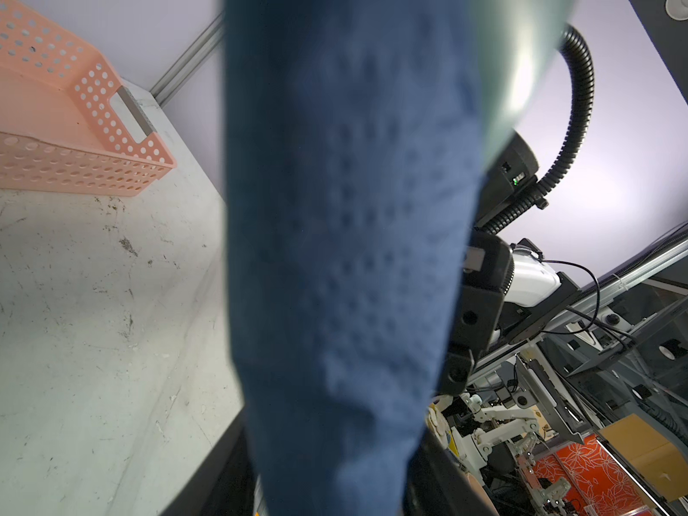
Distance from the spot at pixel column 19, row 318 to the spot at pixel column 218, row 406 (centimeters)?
21.3
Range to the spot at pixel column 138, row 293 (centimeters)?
34.8
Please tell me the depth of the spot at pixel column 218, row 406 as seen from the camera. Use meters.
0.361
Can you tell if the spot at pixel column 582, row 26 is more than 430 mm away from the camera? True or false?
True.
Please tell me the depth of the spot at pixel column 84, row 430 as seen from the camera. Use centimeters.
23.2
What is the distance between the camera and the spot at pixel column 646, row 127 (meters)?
0.649
